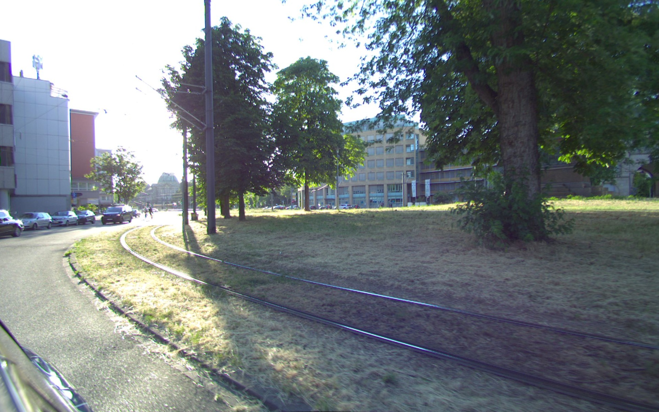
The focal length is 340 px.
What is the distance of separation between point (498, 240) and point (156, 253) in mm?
10730

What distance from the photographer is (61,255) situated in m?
12.1

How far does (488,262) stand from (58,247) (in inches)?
670

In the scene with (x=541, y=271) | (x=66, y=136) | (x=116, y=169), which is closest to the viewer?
(x=541, y=271)

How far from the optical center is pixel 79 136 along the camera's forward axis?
74351 mm

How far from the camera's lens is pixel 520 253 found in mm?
7367

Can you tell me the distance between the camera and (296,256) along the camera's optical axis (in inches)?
368

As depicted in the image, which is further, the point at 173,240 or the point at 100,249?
the point at 173,240

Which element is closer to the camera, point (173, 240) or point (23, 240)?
point (173, 240)

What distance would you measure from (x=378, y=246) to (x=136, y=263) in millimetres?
6901

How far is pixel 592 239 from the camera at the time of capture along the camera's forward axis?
820 centimetres

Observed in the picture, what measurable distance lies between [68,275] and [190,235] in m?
9.48

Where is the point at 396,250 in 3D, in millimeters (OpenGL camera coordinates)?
(1930, -1187, -9122)

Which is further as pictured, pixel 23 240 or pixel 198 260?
pixel 23 240

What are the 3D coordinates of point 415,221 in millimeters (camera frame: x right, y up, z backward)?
(4259, -752, -16080)

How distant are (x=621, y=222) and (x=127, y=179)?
76552mm

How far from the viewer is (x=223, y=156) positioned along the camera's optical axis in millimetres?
21833

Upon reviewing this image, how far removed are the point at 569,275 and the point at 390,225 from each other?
31.2ft

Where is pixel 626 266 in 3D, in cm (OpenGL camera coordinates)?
(524, -104, -594)

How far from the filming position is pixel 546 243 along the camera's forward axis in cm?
763

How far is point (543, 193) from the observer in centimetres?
741

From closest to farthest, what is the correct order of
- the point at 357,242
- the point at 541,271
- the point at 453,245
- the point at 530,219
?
the point at 541,271
the point at 530,219
the point at 453,245
the point at 357,242

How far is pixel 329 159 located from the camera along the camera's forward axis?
3173 centimetres
